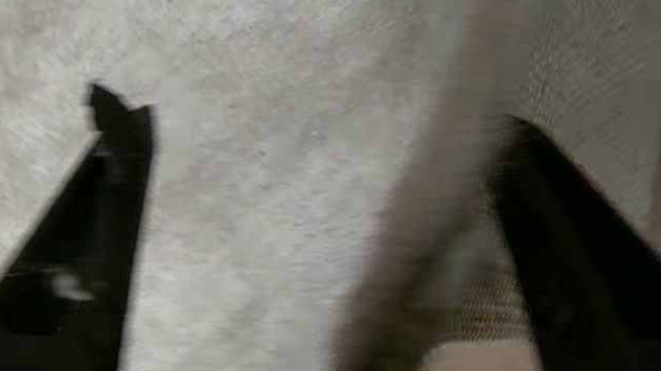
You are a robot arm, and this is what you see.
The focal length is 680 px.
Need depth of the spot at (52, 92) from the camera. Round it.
34 cm
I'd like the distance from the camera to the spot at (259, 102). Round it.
35 cm
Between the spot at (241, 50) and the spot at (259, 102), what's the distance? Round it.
3 cm
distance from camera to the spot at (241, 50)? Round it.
34 cm
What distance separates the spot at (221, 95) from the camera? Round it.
35 cm
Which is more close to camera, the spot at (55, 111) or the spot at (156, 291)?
The spot at (55, 111)
